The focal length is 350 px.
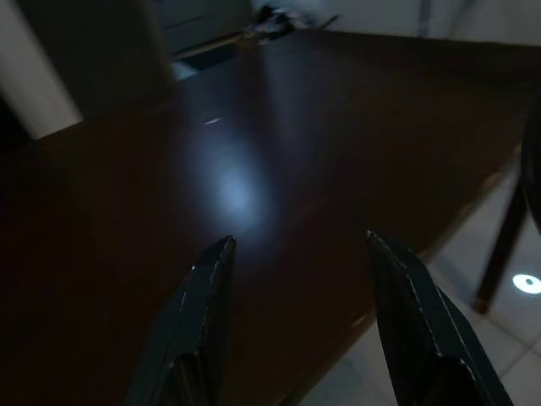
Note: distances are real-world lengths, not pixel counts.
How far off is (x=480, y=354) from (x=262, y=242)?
0.241 metres

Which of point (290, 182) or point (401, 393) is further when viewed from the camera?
point (290, 182)

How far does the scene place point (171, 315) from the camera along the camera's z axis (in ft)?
0.251

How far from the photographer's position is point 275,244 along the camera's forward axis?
0.298 m

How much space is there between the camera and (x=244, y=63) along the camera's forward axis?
822 millimetres

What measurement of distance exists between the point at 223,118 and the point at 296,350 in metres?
0.398

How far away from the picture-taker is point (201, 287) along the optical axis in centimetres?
8.2

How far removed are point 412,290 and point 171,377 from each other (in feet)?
0.180

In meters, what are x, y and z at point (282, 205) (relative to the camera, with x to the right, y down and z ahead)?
(0.009, 0.001, 0.339)

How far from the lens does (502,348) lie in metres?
0.804

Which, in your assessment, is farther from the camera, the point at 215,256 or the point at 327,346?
the point at 327,346

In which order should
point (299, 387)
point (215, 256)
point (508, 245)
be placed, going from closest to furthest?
point (215, 256) < point (299, 387) < point (508, 245)

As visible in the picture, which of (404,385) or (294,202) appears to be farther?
(294,202)

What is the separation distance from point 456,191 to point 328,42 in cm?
64.6

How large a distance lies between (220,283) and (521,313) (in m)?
1.026

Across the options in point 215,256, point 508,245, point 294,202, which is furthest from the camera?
point 508,245

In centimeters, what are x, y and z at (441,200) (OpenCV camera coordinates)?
(15.3, -0.3, 31.4)

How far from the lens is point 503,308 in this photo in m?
0.875

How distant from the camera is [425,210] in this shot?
30.6 cm

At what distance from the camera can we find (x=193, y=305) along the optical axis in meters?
0.077

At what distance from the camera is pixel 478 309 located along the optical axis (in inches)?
34.93

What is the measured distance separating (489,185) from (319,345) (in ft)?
0.744

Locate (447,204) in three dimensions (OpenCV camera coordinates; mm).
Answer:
(157, 1, 309)
